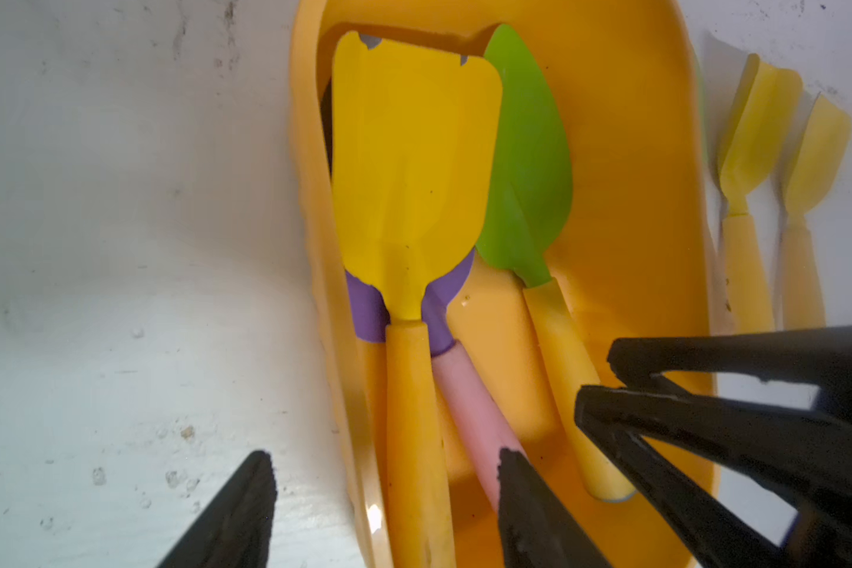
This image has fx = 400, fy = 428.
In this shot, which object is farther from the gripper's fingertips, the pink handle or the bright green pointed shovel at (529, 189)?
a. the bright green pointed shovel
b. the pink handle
a.
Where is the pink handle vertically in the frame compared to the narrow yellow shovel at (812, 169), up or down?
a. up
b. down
b.
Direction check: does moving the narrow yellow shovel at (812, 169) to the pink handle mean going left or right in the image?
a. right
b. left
b.
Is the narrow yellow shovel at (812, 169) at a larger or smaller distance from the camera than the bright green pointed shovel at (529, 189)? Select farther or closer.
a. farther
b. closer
a.
